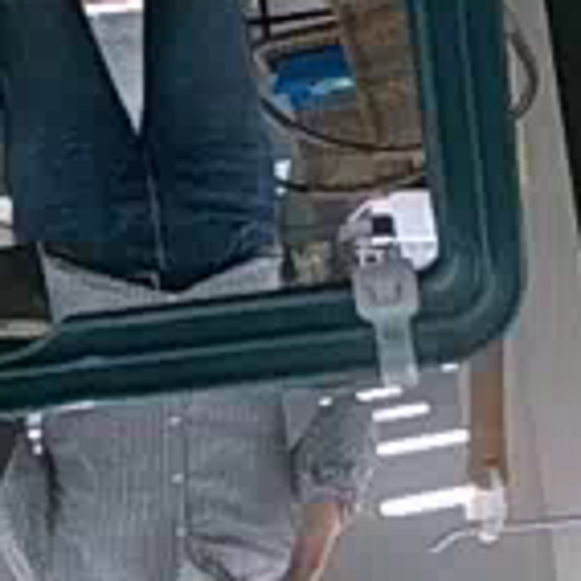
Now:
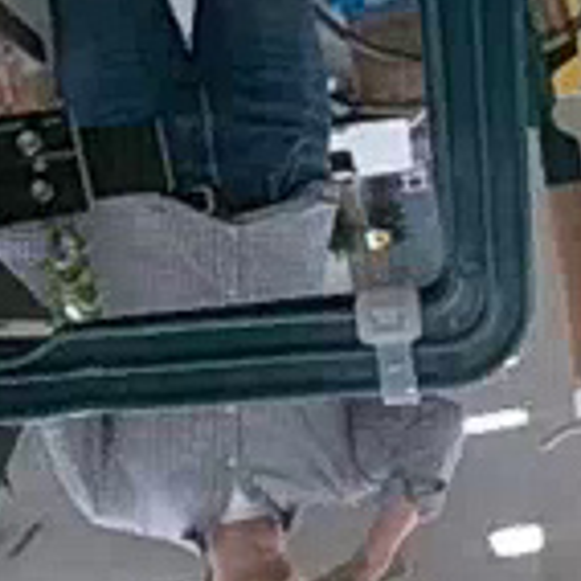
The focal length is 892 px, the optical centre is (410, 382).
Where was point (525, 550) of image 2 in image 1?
out of view
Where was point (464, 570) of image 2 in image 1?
out of view
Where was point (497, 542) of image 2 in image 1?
out of view
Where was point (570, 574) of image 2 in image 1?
out of view
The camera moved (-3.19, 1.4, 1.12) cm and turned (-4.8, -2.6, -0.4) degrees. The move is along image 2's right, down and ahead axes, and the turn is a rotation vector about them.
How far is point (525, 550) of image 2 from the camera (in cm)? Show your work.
In image 1: out of view, so can't triangulate
Depth by eye ~ 347.6 cm
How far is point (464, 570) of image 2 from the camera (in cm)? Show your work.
In image 1: out of view, so can't triangulate
Depth by eye ~ 342.3 cm
